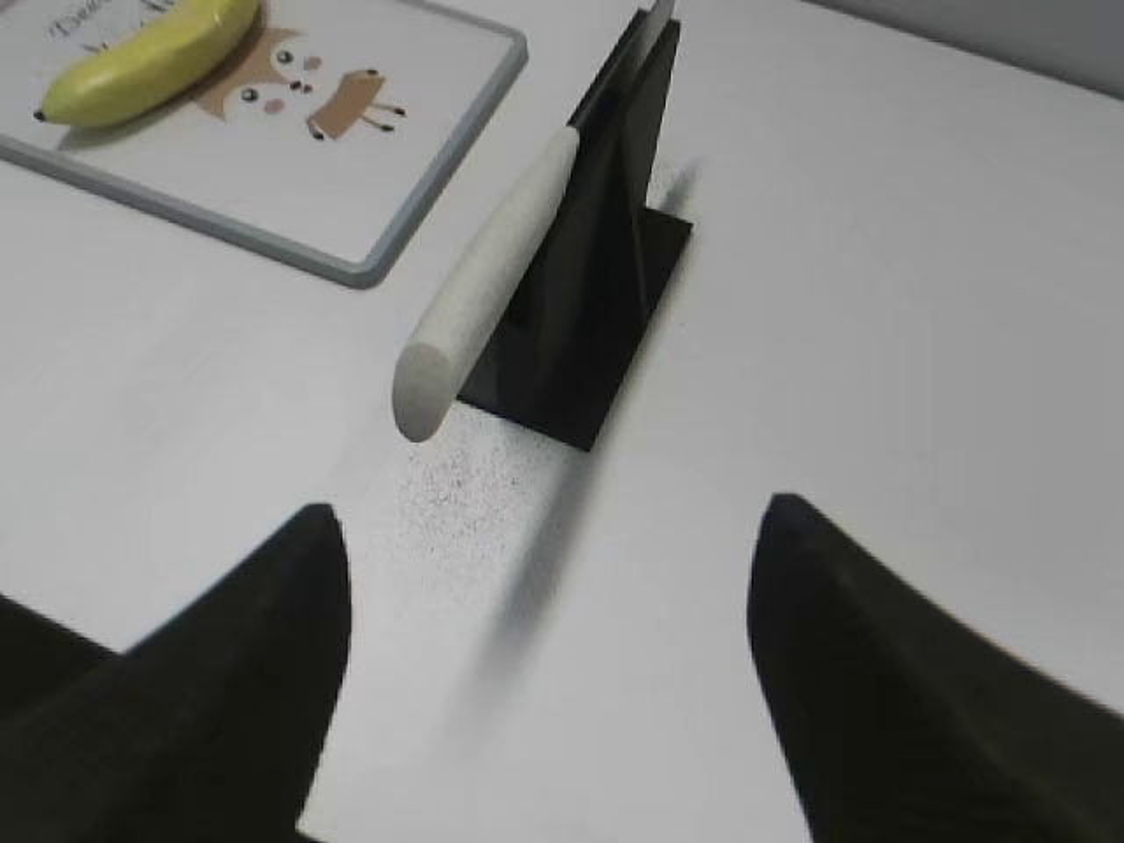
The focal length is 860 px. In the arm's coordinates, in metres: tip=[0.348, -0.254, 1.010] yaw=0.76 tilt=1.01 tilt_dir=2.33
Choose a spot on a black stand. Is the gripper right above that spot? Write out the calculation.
Black stand: pixel (552, 367)
Where the gripper would land: (540, 813)
Gap right in the picture ≈ 0.005 m
Gap up in the picture ≈ 0.182 m
Picture right, in the arm's axes = (cos(yaw), sin(yaw)) = (cos(0.76), sin(0.76)) = (0.725, 0.689)
Picture up, in the arm's axes = (-sin(yaw), cos(yaw)) = (-0.689, 0.725)
Move = gap right · picture right + gap up · picture up = 0.005 · (0.725, 0.689) + 0.182 · (-0.689, 0.725) = (-0.122, 0.135) m
Target = tip + move = (0.348, -0.254) + (-0.122, 0.135) = (0.226, -0.119) m
Distance to move = √((-0.122)² + 0.135²) = 0.182 m
Lined up (within 0.02 m)? 0.182 ≥ 0.02, so no
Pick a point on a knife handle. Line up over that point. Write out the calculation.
Knife handle: pixel (453, 329)
Where the gripper would land: (540, 813)
Gap right in the picture ≈ -0.027 m
Gap up in the picture ≈ 0.108 m
Picture right, in the arm's axes = (cos(yaw), sin(yaw)) = (cos(0.76), sin(0.76)) = (0.725, 0.689)
Picture up, in the arm's axes = (-sin(yaw), cos(yaw)) = (-0.689, 0.725)
Move = gap right · picture right + gap up · picture up = -0.027 · (0.725, 0.689) + 0.108 · (-0.689, 0.725) = (-0.094, 0.060) m
Target = tip + move = (0.348, -0.254) + (-0.094, 0.060) = (0.254, -0.194) m
Distance to move = √((-0.094)² + 0.060²) = 0.112 m
Lined up already (within 0.02 m)? 0.112 ≥ 0.02, so no
